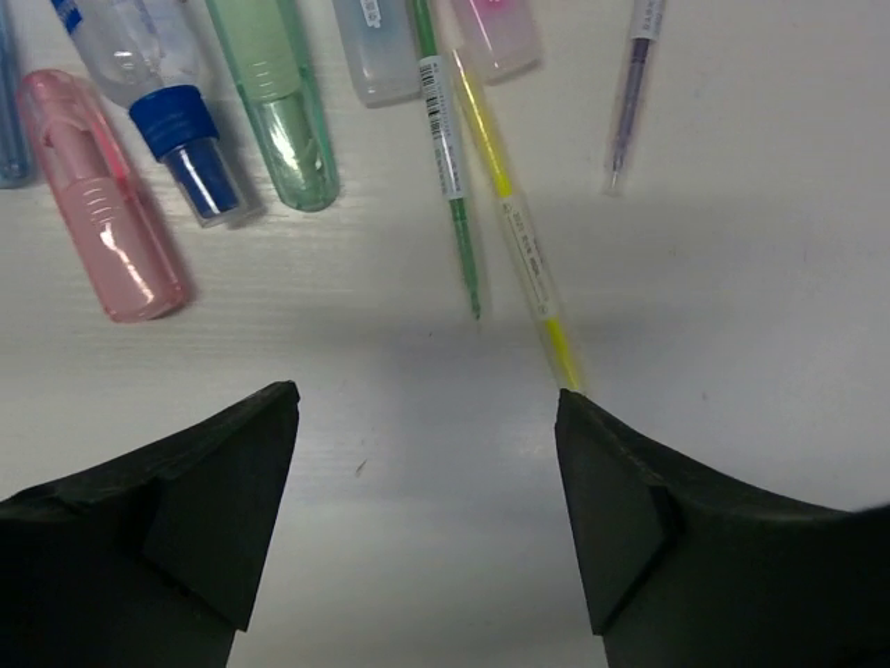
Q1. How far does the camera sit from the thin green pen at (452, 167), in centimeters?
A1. 19.9 centimeters

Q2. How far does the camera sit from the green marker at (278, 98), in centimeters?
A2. 18.1 centimeters

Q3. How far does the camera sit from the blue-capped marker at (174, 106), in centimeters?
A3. 16.7 centimeters

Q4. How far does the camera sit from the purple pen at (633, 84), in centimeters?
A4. 19.8 centimeters

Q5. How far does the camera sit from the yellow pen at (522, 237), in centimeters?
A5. 20.7 centimeters

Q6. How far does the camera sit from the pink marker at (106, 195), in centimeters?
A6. 18.0 centimeters

